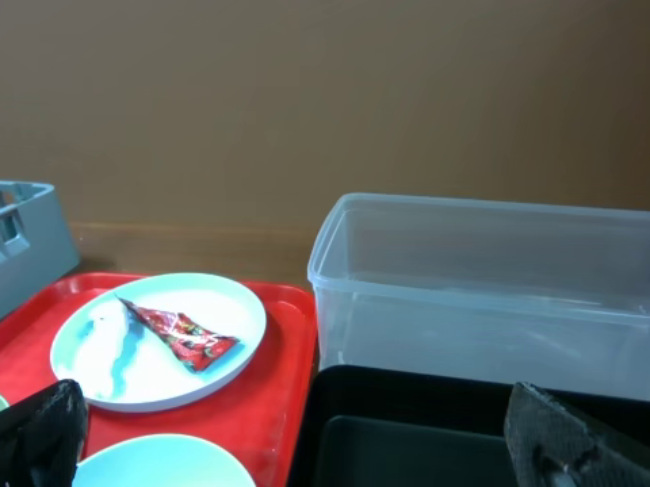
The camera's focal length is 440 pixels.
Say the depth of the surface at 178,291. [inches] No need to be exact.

18 in

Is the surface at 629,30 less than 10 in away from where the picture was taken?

no

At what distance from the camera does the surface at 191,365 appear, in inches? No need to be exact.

14 in

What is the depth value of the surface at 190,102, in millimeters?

568 mm

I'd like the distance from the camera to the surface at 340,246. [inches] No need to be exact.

16 in

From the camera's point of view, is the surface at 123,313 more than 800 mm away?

no

